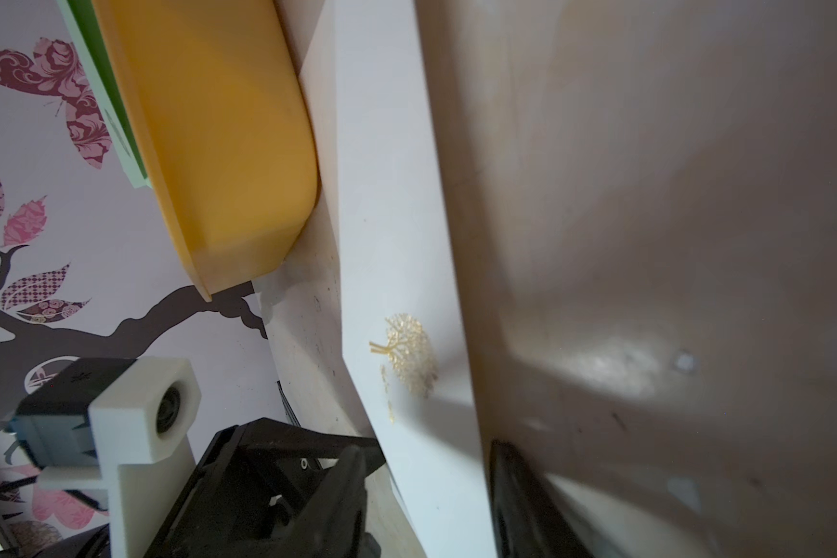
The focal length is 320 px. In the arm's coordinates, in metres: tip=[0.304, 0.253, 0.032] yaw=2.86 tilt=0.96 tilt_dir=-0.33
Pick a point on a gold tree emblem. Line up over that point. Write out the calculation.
Gold tree emblem: pixel (409, 352)
Spot straight below the gripper: (471, 435)
Gap right in the image: about -0.032 m
Gap up in the image: about 0.011 m
Image right, in the arm's axes = (cos(yaw), sin(yaw)) = (cos(2.86), sin(2.86)) = (-0.961, 0.278)
Image up, in the arm's axes = (-sin(yaw), cos(yaw)) = (-0.278, -0.961)
Move = gap right * image right + gap up * image up = -0.032 * (-0.961, 0.278) + 0.011 * (-0.278, -0.961) = (0.028, -0.019) m
Target = tip + move = (0.304, 0.253) + (0.028, -0.019) = (0.332, 0.234) m
Distance to move = sqrt(0.028^2 + (-0.019)^2) = 0.034 m
Lined up before moving (within 0.02 m)? 0.034 >= 0.02, so no
